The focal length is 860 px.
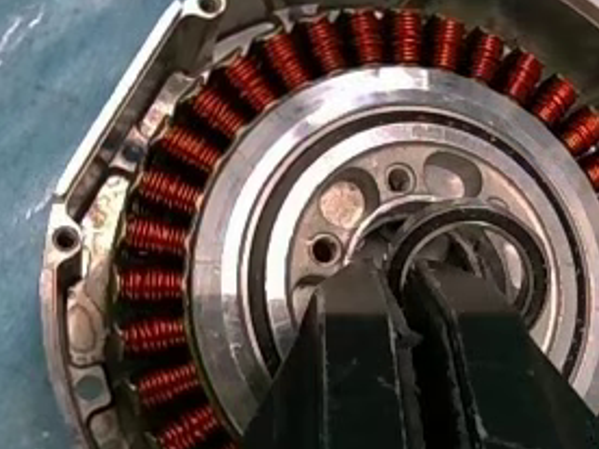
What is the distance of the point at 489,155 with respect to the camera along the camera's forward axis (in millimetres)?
112

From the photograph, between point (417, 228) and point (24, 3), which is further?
point (24, 3)

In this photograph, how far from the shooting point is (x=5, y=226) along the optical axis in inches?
4.88

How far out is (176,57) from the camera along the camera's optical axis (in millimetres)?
103

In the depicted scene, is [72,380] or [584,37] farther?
[584,37]

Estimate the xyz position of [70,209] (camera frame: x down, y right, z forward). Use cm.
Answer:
(-0.2, -2.7, 10.1)

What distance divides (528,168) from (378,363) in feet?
0.163

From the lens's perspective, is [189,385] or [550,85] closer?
[189,385]

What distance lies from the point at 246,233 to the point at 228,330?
11 millimetres

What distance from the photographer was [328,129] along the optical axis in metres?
0.105

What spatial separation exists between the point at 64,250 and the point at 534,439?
0.057 metres

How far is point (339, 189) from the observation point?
4.16 inches

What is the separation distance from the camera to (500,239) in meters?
0.109

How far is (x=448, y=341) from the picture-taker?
3.12 inches

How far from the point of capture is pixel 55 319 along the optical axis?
9.5cm

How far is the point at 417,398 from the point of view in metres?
0.077

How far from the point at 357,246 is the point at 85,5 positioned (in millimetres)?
60

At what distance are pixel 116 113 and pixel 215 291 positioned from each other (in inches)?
0.93

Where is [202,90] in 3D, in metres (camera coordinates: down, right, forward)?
(-0.016, -0.012, 0.104)

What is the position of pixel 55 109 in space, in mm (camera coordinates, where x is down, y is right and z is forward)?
(-17, -36, 128)

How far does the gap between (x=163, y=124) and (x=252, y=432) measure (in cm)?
4.3
